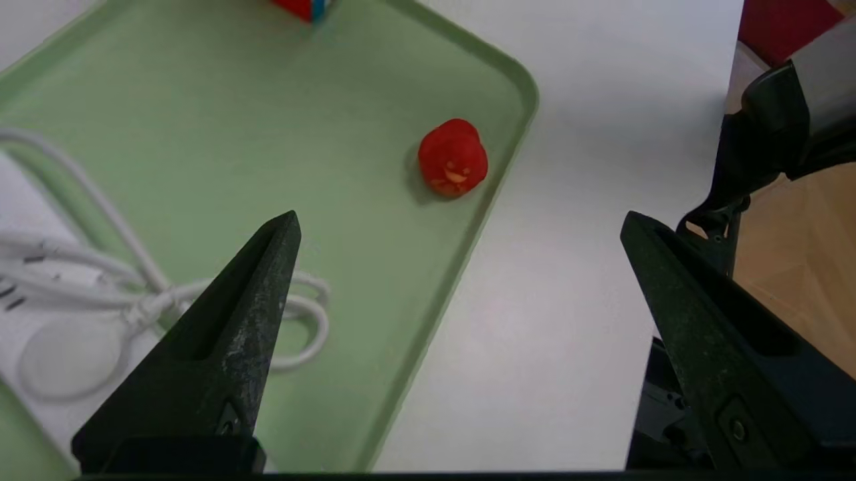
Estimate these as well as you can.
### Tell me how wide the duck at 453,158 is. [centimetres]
About 4.2 centimetres, judging by the image.

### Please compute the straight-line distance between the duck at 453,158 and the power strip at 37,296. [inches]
Looks like 8.3 inches.

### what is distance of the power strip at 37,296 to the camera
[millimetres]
Approximately 180 millimetres.

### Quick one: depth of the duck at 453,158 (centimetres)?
It's 26.4 centimetres away.

